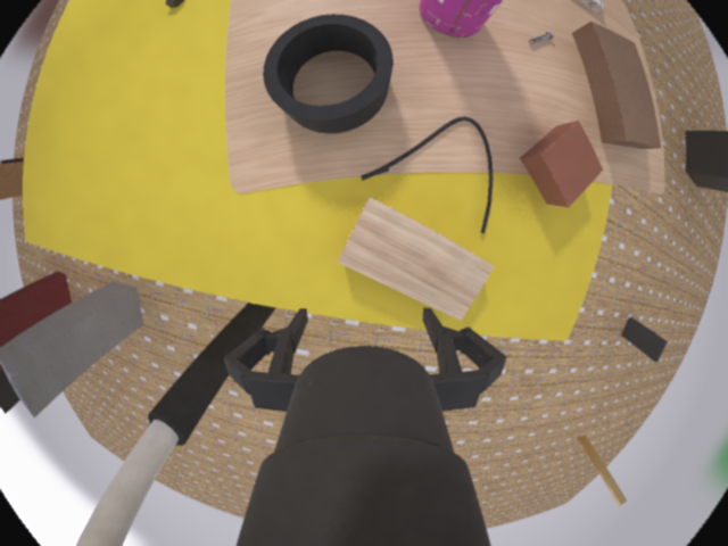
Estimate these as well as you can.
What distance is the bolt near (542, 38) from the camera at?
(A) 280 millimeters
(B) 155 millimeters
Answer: B
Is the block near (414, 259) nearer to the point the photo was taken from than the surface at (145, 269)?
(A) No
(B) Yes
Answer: B
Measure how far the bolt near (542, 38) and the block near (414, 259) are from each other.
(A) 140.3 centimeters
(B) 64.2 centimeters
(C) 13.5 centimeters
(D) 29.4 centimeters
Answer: D
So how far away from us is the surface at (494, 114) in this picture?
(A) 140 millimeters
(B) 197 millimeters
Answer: B
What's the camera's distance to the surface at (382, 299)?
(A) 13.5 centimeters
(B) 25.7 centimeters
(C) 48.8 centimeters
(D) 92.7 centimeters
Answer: B
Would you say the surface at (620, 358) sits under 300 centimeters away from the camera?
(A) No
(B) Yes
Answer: B
